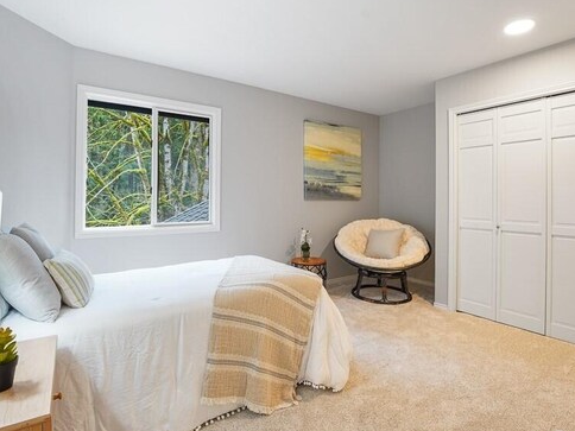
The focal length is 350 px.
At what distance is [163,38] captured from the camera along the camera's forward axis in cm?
268

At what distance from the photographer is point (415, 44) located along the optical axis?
2793 millimetres

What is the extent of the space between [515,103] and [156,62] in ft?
10.6

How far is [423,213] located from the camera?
4.68 meters

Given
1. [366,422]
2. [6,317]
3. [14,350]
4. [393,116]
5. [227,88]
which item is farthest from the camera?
[393,116]

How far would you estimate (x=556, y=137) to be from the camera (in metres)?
2.86

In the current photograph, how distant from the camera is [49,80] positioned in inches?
102

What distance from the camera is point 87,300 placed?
5.60 ft

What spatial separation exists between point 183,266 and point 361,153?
3305mm

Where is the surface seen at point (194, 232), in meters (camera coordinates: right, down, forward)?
(-0.94, 0.16, 3.51)

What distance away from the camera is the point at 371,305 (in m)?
3.77

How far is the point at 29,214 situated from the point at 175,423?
1.81m

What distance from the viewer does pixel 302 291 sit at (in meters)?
2.10

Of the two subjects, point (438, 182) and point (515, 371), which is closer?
point (515, 371)

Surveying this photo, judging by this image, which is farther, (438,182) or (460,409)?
(438,182)

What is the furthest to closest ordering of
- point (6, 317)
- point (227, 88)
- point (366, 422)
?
point (227, 88) > point (366, 422) > point (6, 317)

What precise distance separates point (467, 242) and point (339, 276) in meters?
1.75

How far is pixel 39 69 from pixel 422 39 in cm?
289

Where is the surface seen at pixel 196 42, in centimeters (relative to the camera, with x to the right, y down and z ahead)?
(-72, -138, 275)

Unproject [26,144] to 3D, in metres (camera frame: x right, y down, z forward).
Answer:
(-1.86, -0.51, 2.46)

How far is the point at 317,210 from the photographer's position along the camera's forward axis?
4508 millimetres

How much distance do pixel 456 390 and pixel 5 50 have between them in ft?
11.8

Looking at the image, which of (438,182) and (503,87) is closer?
(503,87)
